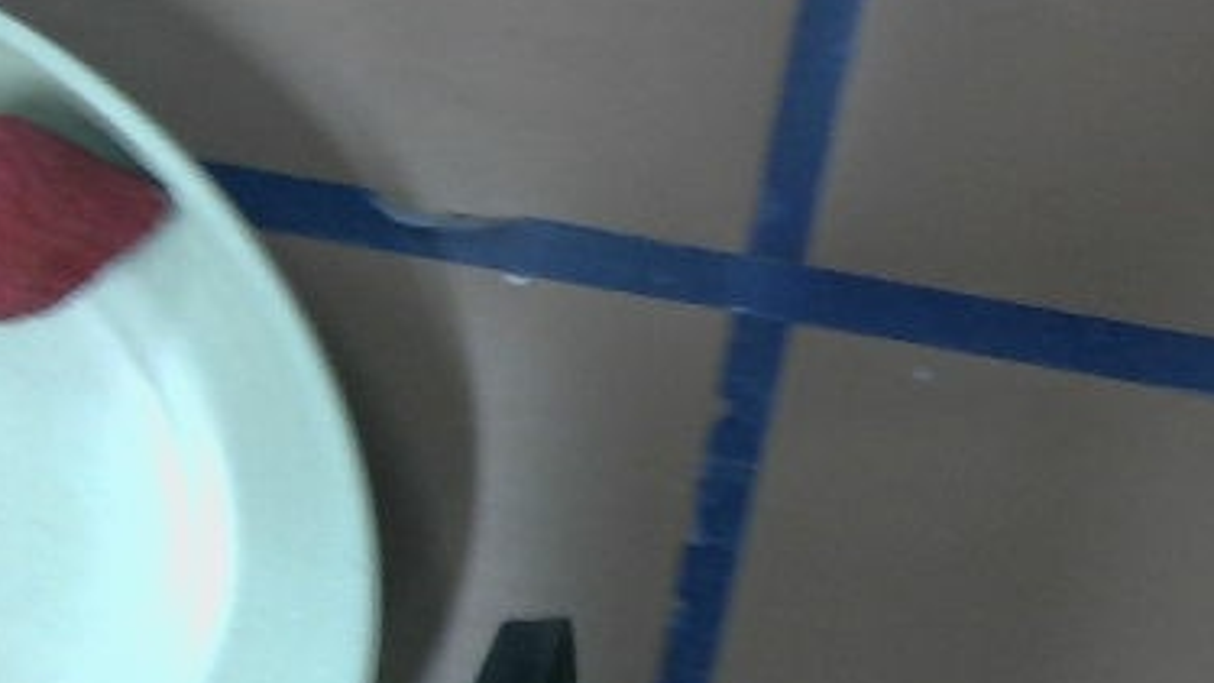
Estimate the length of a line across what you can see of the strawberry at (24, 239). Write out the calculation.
True size ≈ 2.8 cm
Endpoints: (24, 121), (24, 315)
Size in the image = 315 − 121 = 194 px
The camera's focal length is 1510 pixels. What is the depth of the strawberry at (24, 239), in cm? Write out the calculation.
Distance = focal length × true size / size in the image = 1510 × 2.8 / 194 = 21.8 cm
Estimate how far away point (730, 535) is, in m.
0.25
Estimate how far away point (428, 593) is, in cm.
25.6
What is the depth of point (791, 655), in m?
0.26
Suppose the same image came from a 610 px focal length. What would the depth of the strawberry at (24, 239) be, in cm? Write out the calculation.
Distance = focal length × true size / size in the image = 610 × 2.8 / 194 = 8.8 cm
